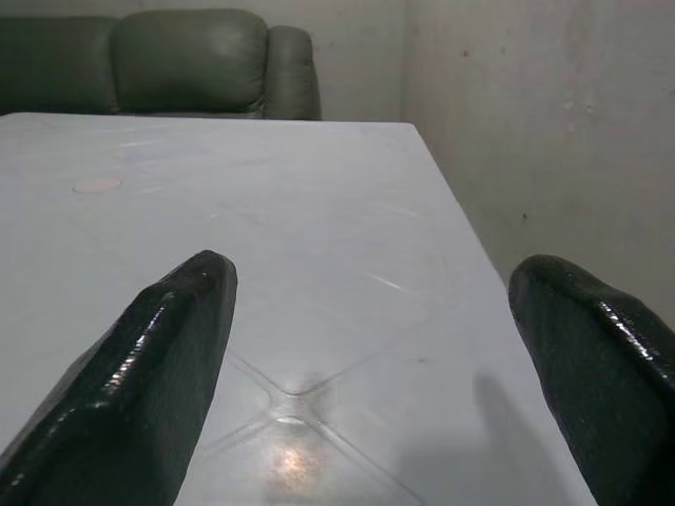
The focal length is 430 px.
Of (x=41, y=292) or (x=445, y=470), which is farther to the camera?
(x=41, y=292)

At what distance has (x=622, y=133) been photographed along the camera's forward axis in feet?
1.233

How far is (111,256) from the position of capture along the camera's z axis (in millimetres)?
331

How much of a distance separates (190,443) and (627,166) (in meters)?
0.417

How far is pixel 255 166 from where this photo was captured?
21.99 inches

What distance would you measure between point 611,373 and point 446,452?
12.6 cm

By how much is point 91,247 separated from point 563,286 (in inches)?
14.03

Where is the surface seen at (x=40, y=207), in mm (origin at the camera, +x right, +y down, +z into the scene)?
(-290, -39, 426)

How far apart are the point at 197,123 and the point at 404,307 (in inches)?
29.04

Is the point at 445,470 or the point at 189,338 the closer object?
the point at 189,338

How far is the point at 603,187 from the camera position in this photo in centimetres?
40.3

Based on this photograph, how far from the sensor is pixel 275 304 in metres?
0.273

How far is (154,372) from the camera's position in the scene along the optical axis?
0.061 m

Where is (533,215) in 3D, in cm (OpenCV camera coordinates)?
(25.2, -4.0, 54.9)

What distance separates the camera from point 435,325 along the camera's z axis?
0.827 feet

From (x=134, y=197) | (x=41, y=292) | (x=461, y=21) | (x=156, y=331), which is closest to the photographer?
(x=156, y=331)

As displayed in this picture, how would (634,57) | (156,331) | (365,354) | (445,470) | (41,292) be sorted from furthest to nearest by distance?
(634,57) → (41,292) → (365,354) → (445,470) → (156,331)

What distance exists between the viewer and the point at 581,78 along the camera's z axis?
0.442 meters

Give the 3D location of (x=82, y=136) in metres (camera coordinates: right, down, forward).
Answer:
(-0.484, -0.211, 0.829)

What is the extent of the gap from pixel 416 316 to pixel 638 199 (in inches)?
9.30

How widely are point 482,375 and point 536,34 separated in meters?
0.504

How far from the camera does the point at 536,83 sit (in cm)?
54.3

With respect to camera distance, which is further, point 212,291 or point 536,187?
point 536,187
